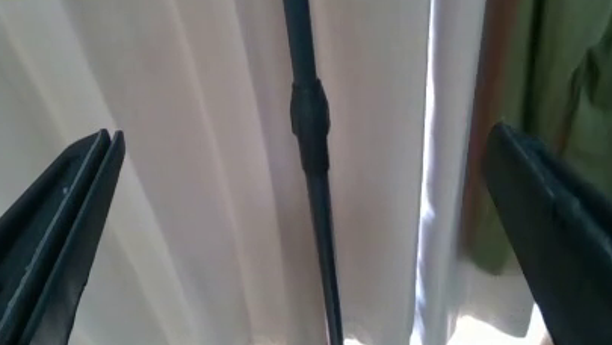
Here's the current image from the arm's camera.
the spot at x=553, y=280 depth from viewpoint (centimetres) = 13
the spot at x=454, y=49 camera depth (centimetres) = 58
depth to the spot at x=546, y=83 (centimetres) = 60
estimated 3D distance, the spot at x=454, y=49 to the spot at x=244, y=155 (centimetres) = 30
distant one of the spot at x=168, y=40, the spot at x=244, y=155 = spot at x=244, y=155
